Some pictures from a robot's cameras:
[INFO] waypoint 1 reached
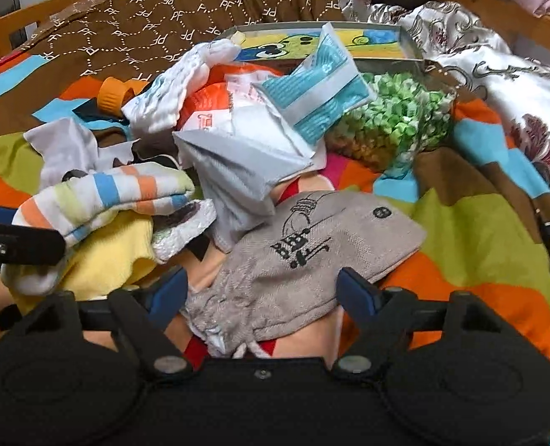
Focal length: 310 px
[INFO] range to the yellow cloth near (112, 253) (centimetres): 16.6
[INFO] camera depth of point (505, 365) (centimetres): 5.0
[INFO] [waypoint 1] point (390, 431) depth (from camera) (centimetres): 4.2
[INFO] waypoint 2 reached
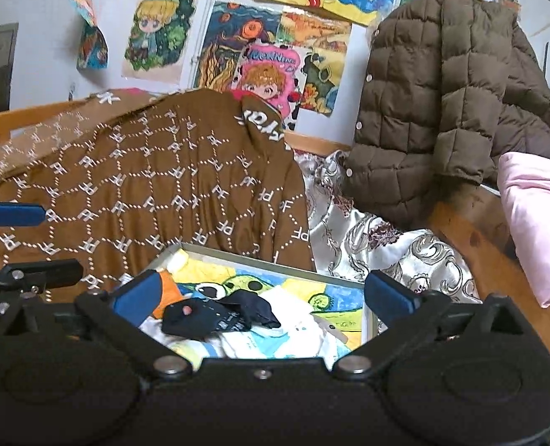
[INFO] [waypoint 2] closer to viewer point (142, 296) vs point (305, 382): point (305, 382)
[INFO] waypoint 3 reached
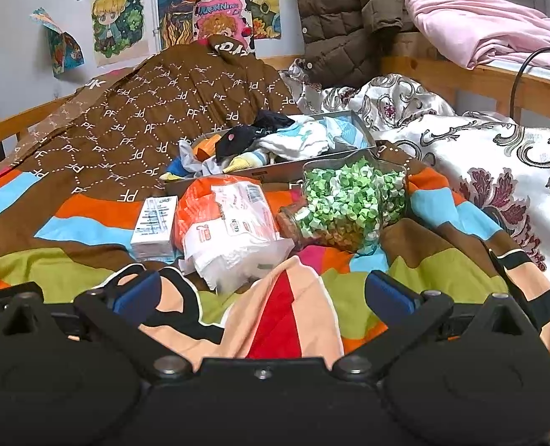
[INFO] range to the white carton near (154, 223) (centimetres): 42.8
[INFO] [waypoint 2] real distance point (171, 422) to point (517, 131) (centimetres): 87.6
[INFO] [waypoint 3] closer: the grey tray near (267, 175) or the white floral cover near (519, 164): white floral cover
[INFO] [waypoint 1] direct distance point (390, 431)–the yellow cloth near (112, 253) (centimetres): 17.0
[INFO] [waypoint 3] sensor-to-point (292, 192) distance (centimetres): 49.9
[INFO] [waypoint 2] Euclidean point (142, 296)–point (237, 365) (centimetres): 6.3
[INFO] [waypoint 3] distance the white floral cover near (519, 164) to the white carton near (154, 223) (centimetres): 52.3
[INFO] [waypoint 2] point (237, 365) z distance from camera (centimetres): 6.1
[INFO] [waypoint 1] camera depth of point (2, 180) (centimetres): 21.1
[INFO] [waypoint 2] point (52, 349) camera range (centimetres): 5.4
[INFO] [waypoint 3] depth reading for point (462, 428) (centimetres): 3.9
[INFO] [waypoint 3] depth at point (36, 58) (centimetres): 101.9
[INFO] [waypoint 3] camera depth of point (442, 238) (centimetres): 31.9
